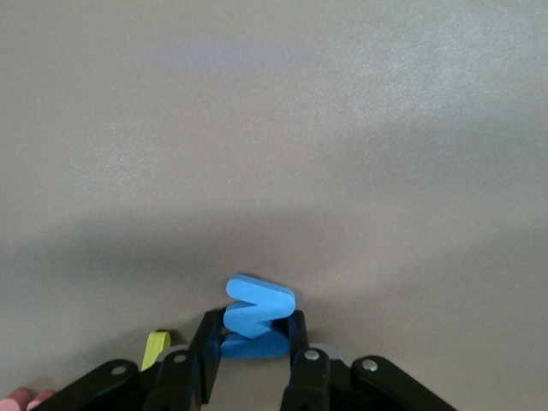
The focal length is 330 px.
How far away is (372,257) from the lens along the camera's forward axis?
0.151 metres

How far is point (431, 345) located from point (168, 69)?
174mm

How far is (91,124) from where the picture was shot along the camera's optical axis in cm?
14.9

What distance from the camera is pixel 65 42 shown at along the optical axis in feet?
0.478

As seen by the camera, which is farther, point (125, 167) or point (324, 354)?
point (125, 167)

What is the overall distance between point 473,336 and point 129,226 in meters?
0.169

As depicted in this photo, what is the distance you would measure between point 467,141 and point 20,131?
20.2cm

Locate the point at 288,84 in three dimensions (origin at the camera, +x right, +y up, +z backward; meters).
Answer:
(0.005, 0.053, -0.144)

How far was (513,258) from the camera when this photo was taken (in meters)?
0.148

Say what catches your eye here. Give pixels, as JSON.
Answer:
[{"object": "small yellow letter", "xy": [155, 346]}]

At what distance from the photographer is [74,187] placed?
0.153 metres

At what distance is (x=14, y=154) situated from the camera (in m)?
0.152

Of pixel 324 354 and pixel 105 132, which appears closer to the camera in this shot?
pixel 324 354

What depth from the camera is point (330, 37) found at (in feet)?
0.462

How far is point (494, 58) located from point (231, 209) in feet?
0.427

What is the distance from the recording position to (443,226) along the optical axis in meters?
0.148

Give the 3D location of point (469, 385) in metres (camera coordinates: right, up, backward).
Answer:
(0.092, -0.085, -0.156)
